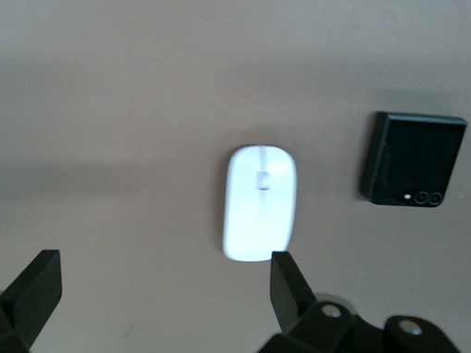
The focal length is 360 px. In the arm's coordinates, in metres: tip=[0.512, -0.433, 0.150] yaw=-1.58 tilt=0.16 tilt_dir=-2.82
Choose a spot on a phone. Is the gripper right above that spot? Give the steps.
Phone: pixel (413, 171)
Where the gripper would land: (166, 166)
Gap right in the picture ≈ 0.213 m
Gap up in the picture ≈ -0.009 m
Picture right, in the arm's axes = (cos(yaw), sin(yaw)) = (cos(-1.58), sin(-1.58)) = (-0.009, -1.000)
Picture up, in the arm's axes = (-sin(yaw), cos(yaw)) = (1.000, -0.009)
Move = gap right × picture right + gap up × picture up = 0.213 × (-0.009, -1.000) + (-0.009) × (1.000, -0.009) = (-0.011, -0.213) m
Target = tip + move = (0.512, -0.433) + (-0.011, -0.213) = (0.501, -0.646) m
Length of the move = √((-0.011)² + (-0.213)²) = 0.213 m
Lined up (within 0.02 m)? 0.213 ≥ 0.02, so no
